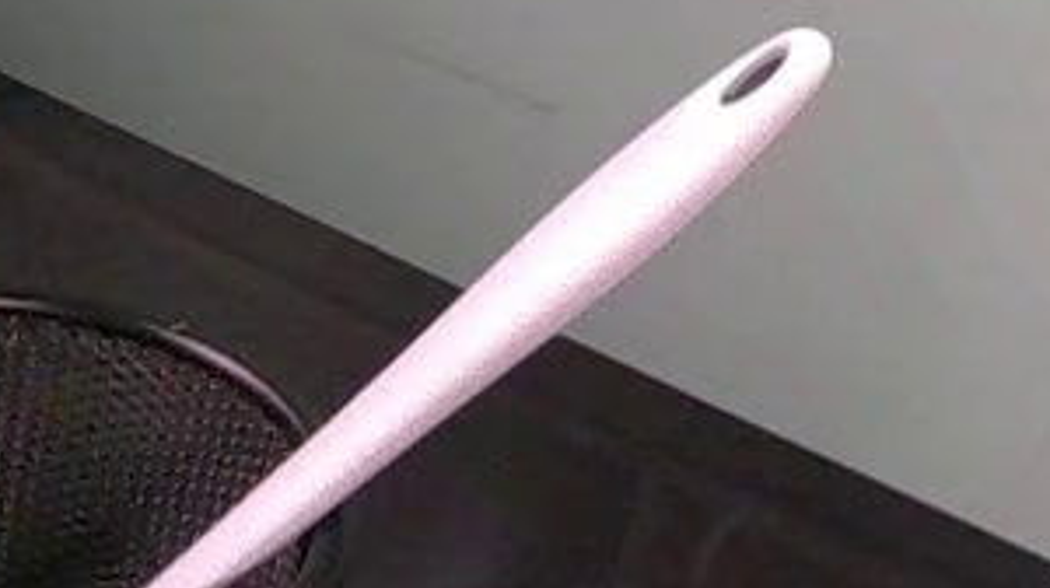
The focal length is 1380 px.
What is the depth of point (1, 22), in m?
0.859
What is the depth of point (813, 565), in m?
0.382
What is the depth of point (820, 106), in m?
0.717
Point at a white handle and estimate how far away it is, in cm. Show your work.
Position in the image: (673, 169)
Edge pixels: (437, 319), (493, 382)
Span in the image = √((493 - 437)² + (382 - 319)²) = 84 px
Real span ≈ 1.1 cm
Distance from the camera = focal length · real span / span in the image = 1380 · 1.1 / 84 = 18.1 cm
